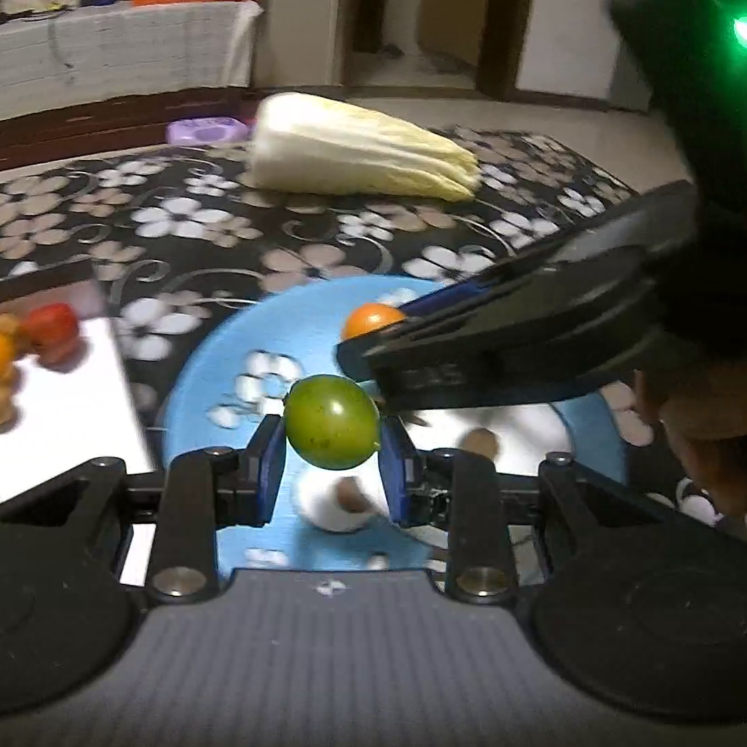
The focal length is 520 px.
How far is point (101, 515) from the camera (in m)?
0.075
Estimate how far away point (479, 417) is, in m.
0.254
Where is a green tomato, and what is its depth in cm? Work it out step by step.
Pixel: (332, 421)
Endpoints: (284, 422), (378, 422)
Size in pixels = 378 - 284 = 94 px
Physical size ≈ 2.7 cm
Depth = focal length * physical size / size in pixels = 520 * 2.7 / 94 = 14.9 cm
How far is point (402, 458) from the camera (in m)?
0.115
